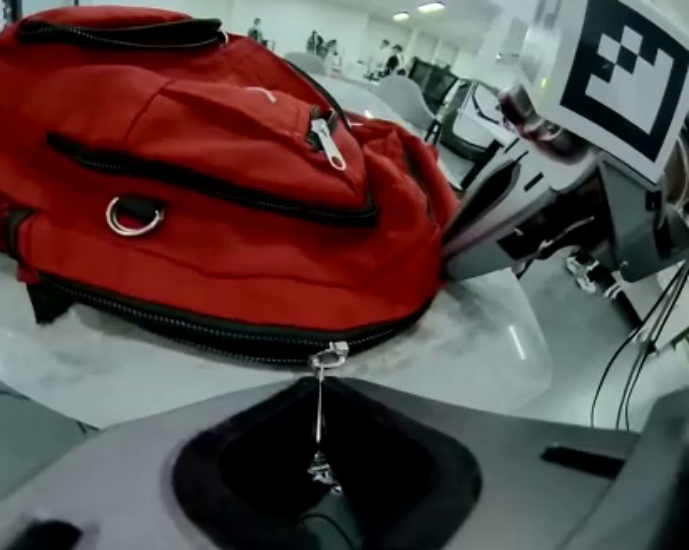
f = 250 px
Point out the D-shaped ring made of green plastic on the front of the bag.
The D-shaped ring on the front of the bag is silver-coloured metal, not green plastic.
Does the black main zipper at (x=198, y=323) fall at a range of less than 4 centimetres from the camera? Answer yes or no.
no
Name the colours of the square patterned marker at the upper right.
Black and white
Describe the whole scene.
A red backpack with black zippers lies on a pale, shiny surface, with grey and black gripper parts in the foreground. At the right is more robotic equipment carrying a square patterned marker, with dark cables hanging nearby. Behind it is a bright room with chairs and several people in the distance.
